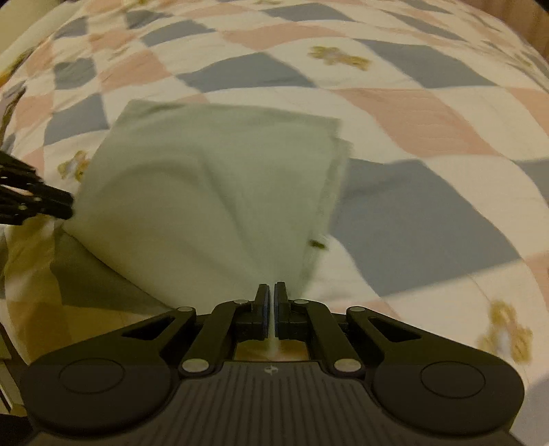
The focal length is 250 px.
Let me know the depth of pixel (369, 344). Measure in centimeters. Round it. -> The depth is 7 cm.
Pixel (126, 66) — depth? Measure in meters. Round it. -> 0.35 m or so.
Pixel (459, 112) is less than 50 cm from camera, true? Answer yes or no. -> Yes
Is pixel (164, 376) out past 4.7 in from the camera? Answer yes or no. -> No
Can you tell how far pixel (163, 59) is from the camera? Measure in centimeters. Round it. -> The depth is 34 cm.
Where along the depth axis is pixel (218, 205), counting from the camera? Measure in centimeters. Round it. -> Somewhere near 19 cm.
